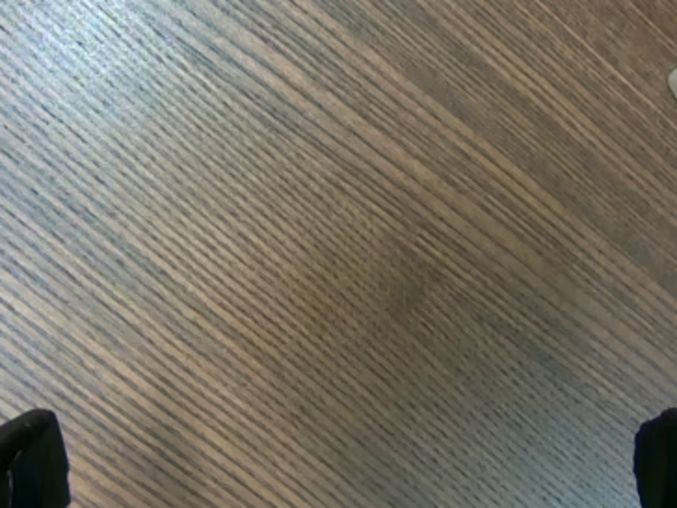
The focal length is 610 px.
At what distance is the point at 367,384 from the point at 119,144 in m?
0.08

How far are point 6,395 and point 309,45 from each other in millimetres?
108

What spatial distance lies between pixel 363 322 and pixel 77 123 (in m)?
0.08

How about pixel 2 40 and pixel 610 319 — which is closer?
pixel 2 40

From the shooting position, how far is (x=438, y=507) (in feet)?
0.52

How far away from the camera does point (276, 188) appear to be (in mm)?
145

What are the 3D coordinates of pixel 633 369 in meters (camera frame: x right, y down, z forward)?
(0.079, 0.031, 0.159)

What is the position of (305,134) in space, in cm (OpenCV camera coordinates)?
(-0.8, -2.8, 14.4)

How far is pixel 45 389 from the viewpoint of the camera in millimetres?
144

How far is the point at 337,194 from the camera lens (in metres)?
0.15

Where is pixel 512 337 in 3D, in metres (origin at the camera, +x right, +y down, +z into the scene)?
(0.045, 0.021, 0.155)

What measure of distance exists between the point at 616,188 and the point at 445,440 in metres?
0.08

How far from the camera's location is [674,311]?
159mm

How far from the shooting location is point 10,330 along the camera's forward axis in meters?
0.14

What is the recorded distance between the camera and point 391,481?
0.510 ft

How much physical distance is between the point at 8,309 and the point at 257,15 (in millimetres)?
89

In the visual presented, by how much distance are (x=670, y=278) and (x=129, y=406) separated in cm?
14.2

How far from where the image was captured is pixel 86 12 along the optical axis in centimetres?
13.6

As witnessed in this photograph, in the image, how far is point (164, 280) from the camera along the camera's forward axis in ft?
0.47
